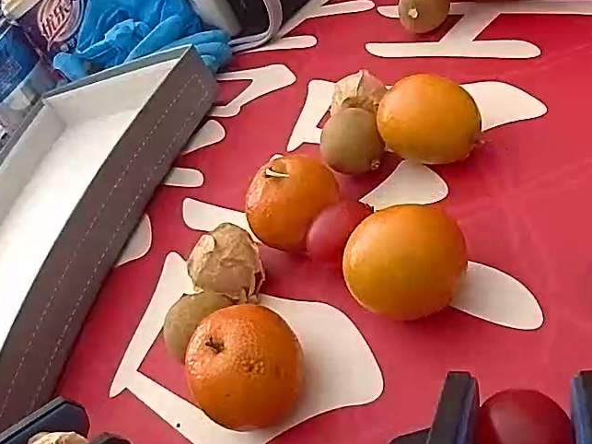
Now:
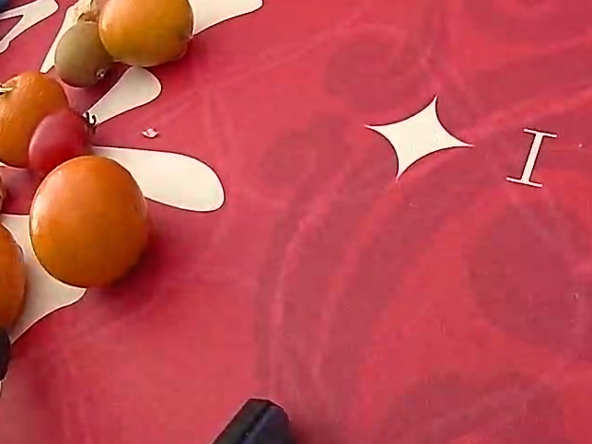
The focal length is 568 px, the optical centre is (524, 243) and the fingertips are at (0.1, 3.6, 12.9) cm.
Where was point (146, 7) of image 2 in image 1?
[435, 106]
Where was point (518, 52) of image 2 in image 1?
out of view
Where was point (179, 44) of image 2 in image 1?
[467, 146]
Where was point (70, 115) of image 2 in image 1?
[352, 206]
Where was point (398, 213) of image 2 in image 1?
out of view
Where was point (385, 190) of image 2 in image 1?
out of view
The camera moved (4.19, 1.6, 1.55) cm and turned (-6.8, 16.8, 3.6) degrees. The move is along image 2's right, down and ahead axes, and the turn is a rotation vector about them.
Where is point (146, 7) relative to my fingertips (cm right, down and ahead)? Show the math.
Match in image 1: (435, 106)
Lens distortion: too large to triangulate
Estimated depth ≈ 14.8 cm
Right of the camera ≈ -12.7 cm
Down from the camera ≈ -7.9 cm
From the fingertips = (right, down, depth) - fingertips = (-12.7, -7.9, 14.8) - (0.1, 3.6, 12.9) = (-12.8, -11.5, 1.9) cm
Between the fingers? no
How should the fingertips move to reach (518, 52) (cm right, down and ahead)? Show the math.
Match in image 1: out of view, so can't triangulate
Estimated depth ≈ 16.7 cm
Right of the camera ≈ -0.2 cm
Down from the camera ≈ -5.9 cm
From the fingertips = (right, down, depth) - fingertips = (-0.2, -5.9, 16.7) - (0.1, 3.6, 12.9) = (-0.3, -9.5, 3.8) cm
Between the fingers? no
